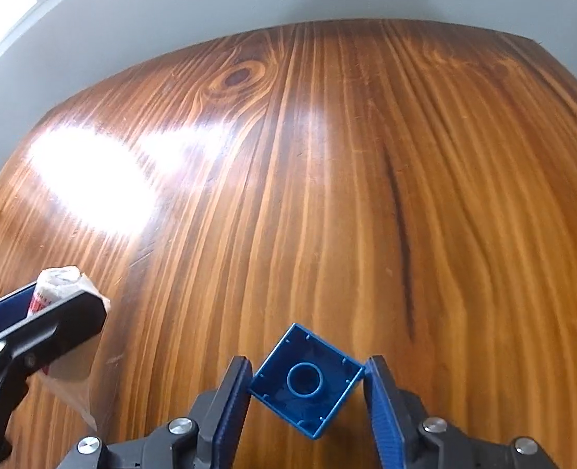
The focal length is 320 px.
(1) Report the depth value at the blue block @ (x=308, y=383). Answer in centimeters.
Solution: ~9.4 cm
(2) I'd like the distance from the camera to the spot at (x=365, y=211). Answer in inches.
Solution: ~6.4 in
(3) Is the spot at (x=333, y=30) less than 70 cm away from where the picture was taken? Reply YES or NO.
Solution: YES
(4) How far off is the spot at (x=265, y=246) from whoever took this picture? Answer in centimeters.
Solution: ~16.2 cm
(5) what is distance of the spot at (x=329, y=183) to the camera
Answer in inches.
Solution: ~7.0 in
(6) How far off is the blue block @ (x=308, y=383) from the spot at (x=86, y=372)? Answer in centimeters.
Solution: ~9.8 cm
